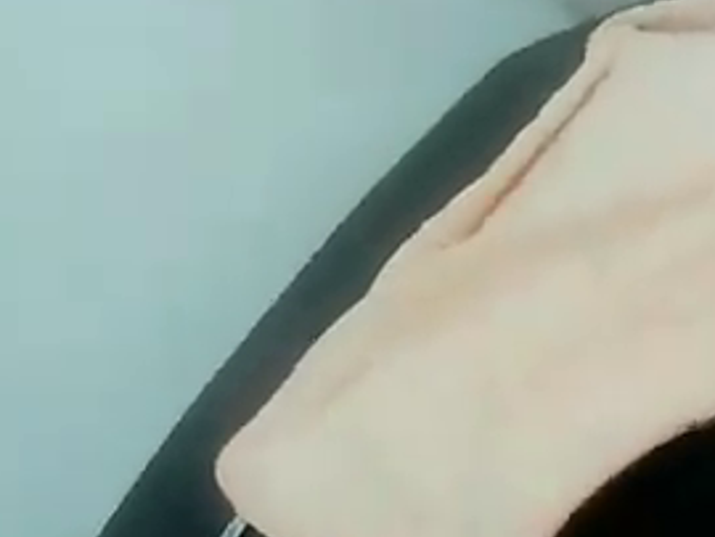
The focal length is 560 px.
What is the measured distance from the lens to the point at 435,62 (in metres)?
0.795

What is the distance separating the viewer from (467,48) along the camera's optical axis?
0.824 m

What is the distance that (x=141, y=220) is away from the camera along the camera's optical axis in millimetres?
606

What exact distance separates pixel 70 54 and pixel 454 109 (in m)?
0.525

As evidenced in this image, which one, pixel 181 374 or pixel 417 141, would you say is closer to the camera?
pixel 181 374

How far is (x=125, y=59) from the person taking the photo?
59.0 centimetres

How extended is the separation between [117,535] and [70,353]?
19.8cm

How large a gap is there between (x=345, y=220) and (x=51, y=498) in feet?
1.598

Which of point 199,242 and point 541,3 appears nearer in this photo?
point 199,242

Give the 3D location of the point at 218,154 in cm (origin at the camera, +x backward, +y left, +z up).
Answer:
(-64.9, 16.9, 13.6)

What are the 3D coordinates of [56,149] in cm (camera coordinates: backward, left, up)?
(-55.6, 34.3, 14.0)

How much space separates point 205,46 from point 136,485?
1.669ft

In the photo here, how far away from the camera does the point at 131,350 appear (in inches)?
23.47

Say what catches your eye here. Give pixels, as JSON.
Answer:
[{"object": "pale floor", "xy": [35, 107]}, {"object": "peach towel", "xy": [591, 292]}]

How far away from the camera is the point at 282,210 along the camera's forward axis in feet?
2.259

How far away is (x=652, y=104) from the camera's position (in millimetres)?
324

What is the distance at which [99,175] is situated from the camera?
58.0cm

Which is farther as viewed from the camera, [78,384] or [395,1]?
[395,1]
